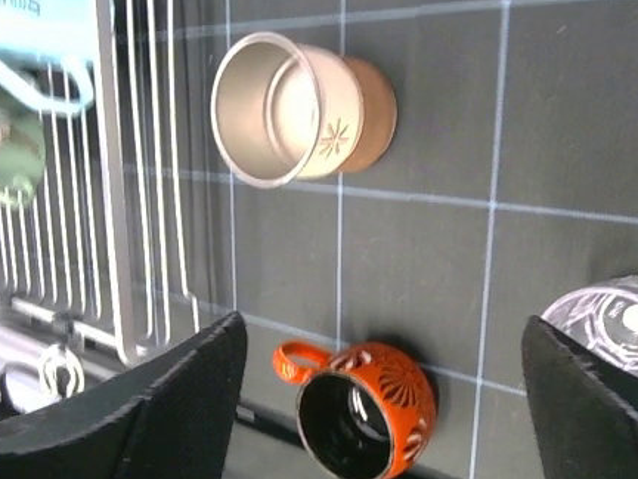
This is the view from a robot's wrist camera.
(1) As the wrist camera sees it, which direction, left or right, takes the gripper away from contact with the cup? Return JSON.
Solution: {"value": "right"}
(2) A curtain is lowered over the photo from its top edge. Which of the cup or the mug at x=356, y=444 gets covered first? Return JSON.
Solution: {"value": "the cup"}
